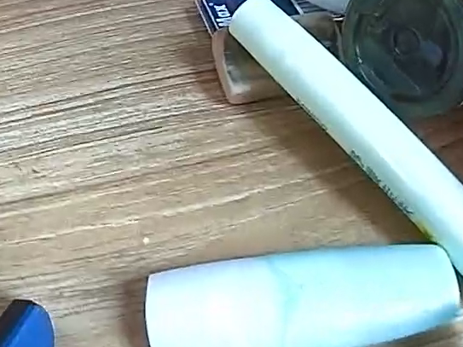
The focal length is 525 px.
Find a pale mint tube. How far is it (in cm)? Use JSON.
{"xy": [304, 304], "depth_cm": 10.9}
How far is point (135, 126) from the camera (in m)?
0.153
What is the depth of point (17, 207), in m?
0.133
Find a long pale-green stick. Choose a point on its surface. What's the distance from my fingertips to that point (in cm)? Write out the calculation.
Where the fingertips would meet: at (262, 296), depth ≈ 13.1 cm
Long pale-green stick: at (374, 138), depth ≈ 13.0 cm
Ahead = object depth - fingertip depth = 13.0 - 13.1 = -0.1 cm
Right of the fingertips ≈ 2.8 cm
Down from the fingertips ≈ -4.0 cm
Distance = sqrt(ahead^2 + right^2 + down^2) = sqrt((-0.1)^2 + 2.8^2 + (-4.0)^2) = 4.9 cm
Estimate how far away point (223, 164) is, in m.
0.147
